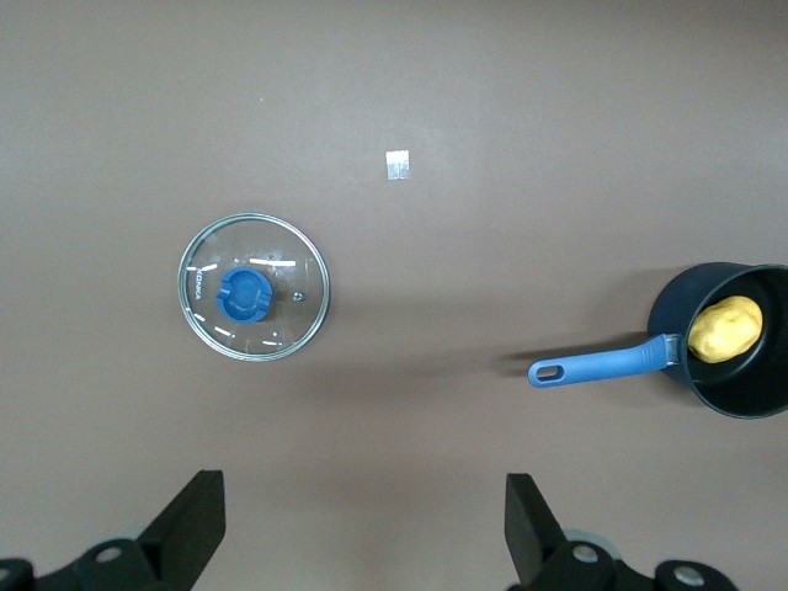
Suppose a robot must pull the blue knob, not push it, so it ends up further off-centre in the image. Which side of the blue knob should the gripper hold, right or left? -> Left
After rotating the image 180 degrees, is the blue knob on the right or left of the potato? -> Right
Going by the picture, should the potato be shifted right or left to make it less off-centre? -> Left
